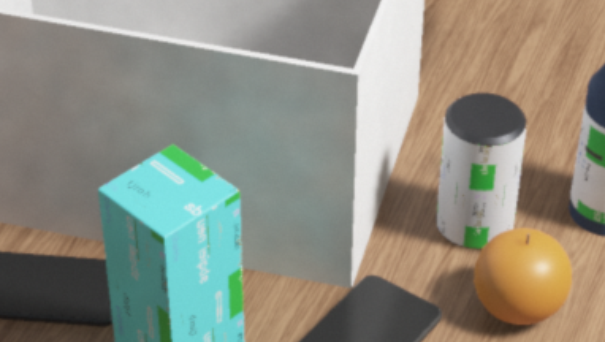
> What is the distance between the can at (480, 168) and the phone at (26, 288), measured point to point, in metres?
0.37
> the camera and the phone at (26, 288) less than 2 m apart?
Yes.
> What is the distance between the camera and the can at (480, 168), in metres?
1.25
> How far is the spot at (83, 238) away from the spot at (468, 122), in metres?
0.34
